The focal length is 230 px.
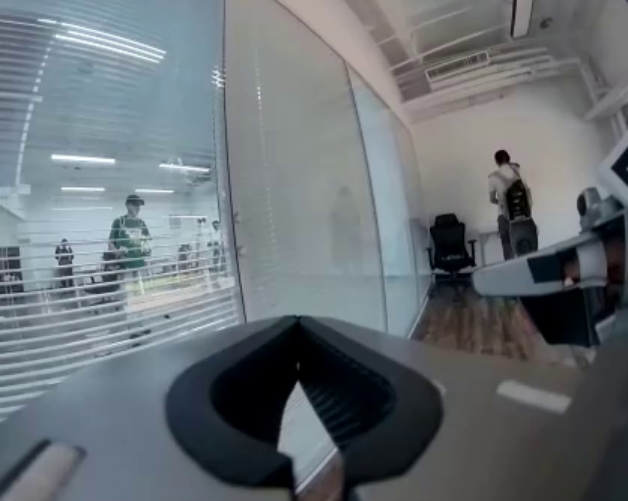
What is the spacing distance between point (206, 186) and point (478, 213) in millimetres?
3064

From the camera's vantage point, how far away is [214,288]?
51.4 cm

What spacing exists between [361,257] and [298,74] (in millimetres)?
904

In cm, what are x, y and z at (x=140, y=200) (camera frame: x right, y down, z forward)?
(-35.0, -9.1, 37.7)

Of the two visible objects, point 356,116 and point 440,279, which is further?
point 440,279

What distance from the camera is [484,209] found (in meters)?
2.449

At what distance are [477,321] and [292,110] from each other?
6.796 feet

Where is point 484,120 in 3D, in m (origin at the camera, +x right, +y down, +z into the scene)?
(2.253, -1.581, 2.270)

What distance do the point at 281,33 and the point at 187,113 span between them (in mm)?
687

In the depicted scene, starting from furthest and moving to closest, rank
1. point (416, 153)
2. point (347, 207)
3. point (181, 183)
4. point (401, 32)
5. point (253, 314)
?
1. point (416, 153)
2. point (401, 32)
3. point (347, 207)
4. point (253, 314)
5. point (181, 183)

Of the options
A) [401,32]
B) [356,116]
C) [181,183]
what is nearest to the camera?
[181,183]

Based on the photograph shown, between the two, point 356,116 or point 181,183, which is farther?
point 356,116

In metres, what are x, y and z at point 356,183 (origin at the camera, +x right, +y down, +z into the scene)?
(0.227, -0.344, 1.138)

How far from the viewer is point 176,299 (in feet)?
1.445

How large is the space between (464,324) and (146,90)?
2.334m

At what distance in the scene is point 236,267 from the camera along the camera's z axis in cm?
56.4

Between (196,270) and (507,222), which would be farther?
(507,222)

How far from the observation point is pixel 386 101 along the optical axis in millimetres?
1840

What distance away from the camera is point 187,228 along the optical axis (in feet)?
1.512

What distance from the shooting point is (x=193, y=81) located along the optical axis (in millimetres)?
441

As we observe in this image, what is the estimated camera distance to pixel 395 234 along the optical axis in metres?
1.598

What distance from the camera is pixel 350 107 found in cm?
116.7

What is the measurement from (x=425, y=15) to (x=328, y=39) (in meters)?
1.581
